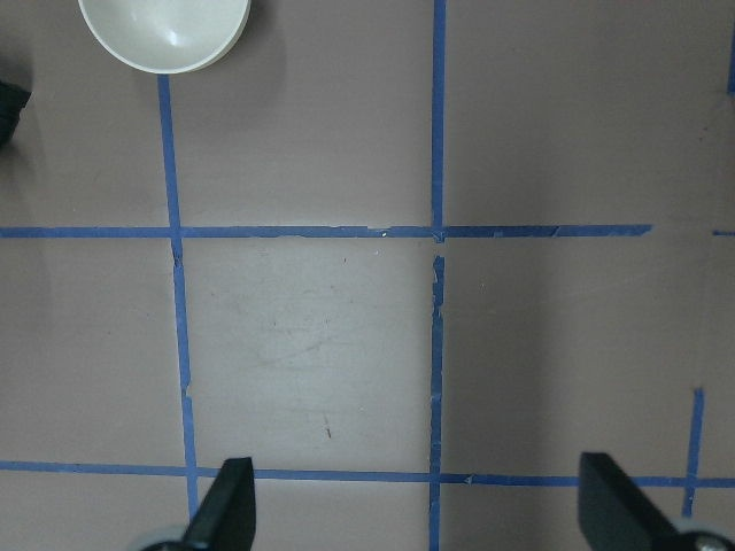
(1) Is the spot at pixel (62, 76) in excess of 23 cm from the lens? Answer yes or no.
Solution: Yes
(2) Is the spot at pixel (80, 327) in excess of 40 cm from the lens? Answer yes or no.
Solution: Yes
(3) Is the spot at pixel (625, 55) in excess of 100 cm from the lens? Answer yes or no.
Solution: No
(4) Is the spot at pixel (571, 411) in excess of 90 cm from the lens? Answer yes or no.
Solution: No
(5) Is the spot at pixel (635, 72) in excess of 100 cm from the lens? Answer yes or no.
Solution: No
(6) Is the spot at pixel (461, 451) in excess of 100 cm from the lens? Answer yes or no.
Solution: No
